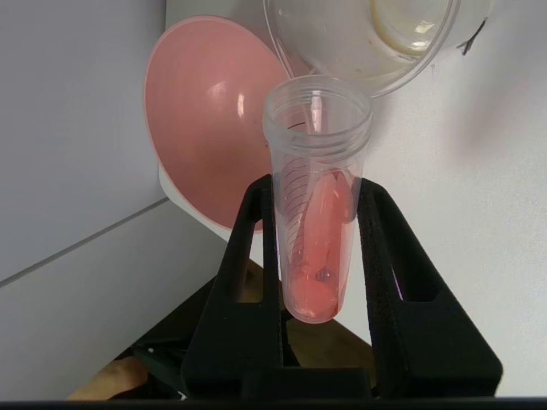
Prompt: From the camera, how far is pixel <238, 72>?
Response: Approximately 28.5 centimetres.

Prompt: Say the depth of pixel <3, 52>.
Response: Approximately 24.7 centimetres.

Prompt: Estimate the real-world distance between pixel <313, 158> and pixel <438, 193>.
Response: Approximately 19.0 centimetres.

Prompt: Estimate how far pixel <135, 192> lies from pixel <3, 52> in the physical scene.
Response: Approximately 20.0 centimetres.

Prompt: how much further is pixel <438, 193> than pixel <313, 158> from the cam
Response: Approximately 15.6 centimetres.

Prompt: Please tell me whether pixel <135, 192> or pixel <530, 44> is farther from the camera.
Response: Pixel <135, 192>.

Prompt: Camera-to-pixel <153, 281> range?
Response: Approximately 61.7 centimetres.

